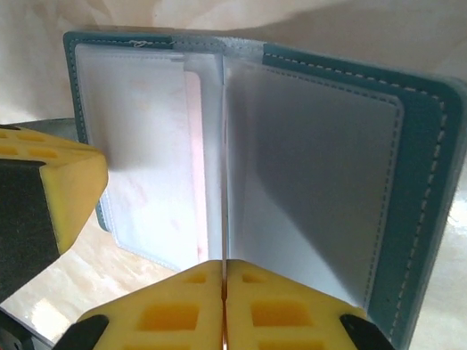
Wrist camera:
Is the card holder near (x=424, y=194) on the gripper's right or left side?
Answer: From what I can see, right.
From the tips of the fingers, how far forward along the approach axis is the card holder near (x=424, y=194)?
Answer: 1.1 centimetres or so.
